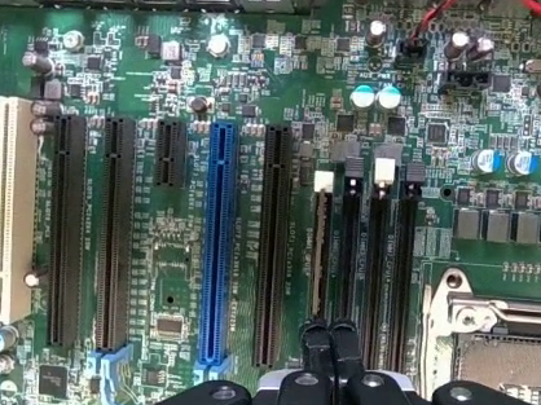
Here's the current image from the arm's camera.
Can the camera see the motherboard right now?
Answer:
yes
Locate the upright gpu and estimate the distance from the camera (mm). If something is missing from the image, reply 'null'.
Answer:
null
